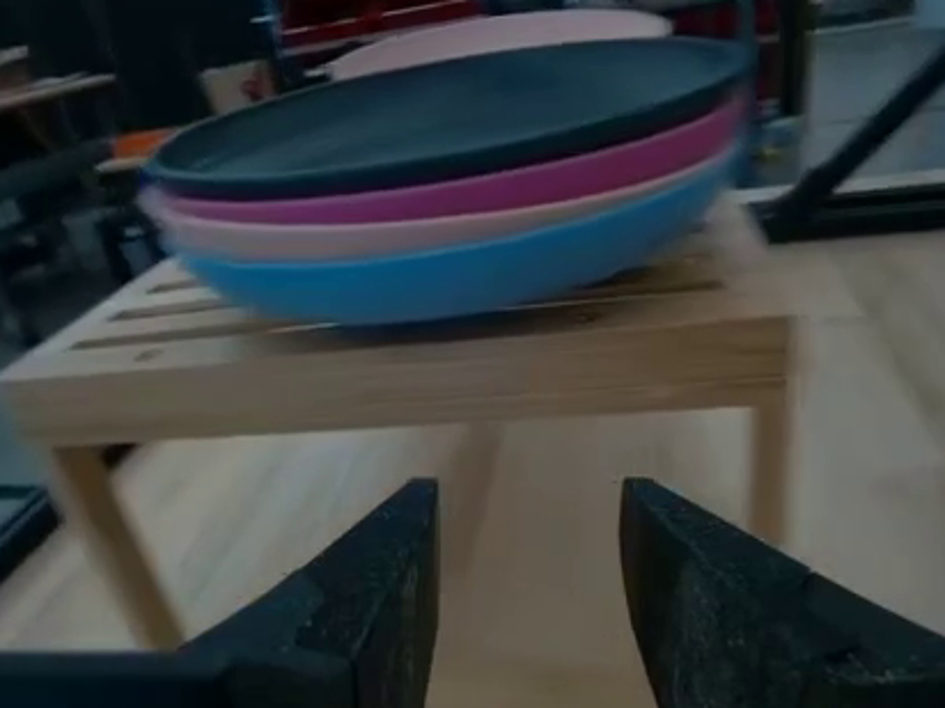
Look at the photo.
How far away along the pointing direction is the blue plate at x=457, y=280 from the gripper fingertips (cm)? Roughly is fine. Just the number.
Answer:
9
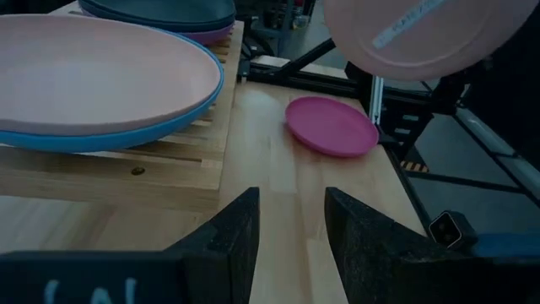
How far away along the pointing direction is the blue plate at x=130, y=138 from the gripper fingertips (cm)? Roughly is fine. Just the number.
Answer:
5
